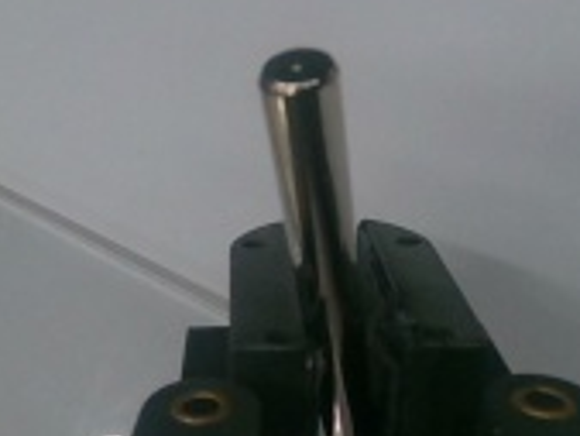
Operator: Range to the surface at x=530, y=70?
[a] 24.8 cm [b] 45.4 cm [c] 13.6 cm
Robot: c
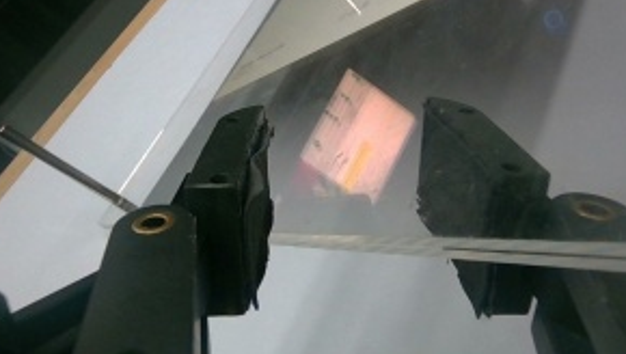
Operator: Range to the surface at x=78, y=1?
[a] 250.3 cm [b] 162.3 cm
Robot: b
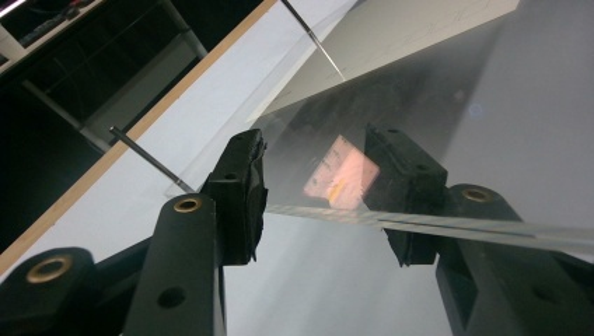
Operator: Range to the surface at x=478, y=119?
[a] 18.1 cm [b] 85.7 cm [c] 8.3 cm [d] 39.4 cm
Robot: a
